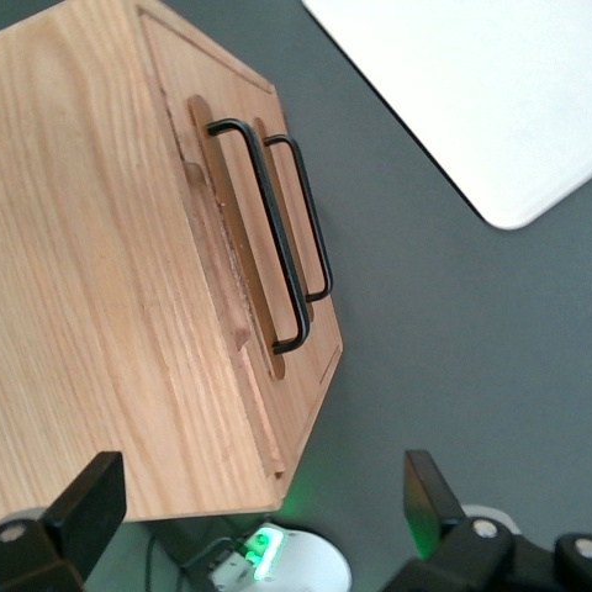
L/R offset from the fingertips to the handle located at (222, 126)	3.7 centimetres left
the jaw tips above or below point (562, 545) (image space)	above
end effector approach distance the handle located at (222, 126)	18.6 centimetres
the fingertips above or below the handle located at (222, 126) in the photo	below
